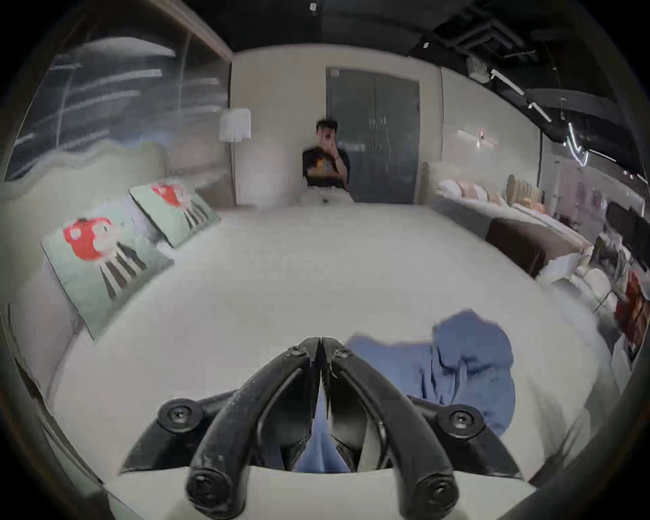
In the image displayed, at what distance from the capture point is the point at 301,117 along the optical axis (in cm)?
212.1

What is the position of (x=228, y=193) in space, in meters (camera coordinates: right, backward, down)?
(-1.292, -2.243, -0.875)

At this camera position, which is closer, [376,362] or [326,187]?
[376,362]

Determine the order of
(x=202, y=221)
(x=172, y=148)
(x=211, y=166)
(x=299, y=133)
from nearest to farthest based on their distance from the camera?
(x=202, y=221), (x=172, y=148), (x=211, y=166), (x=299, y=133)

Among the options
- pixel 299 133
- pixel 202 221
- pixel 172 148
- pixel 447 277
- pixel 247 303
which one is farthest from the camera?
pixel 299 133

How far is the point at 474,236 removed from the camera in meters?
0.815

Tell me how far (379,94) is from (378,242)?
2.714m

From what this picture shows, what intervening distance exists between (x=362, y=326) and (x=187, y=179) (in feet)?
6.226

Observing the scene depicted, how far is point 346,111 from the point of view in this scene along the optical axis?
2.150 meters

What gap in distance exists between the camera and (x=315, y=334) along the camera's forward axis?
1.119 ft

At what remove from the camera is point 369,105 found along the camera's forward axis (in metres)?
2.105

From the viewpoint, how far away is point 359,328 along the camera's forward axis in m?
0.353

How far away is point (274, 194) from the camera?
102.02 inches

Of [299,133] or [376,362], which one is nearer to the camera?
[376,362]

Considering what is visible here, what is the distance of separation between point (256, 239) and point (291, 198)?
2081 millimetres

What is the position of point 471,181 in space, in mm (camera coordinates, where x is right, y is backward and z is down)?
(2433, -2450, -1300)

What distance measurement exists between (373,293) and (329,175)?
142.4 cm

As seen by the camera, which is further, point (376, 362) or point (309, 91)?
point (309, 91)

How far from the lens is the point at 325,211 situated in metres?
1.100

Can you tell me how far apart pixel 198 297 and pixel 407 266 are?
23.47 inches

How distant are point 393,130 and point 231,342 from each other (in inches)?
121.29

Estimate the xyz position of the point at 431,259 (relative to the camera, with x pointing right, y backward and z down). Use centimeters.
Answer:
(36.4, -59.7, 0.0)

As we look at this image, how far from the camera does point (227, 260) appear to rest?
0.586m
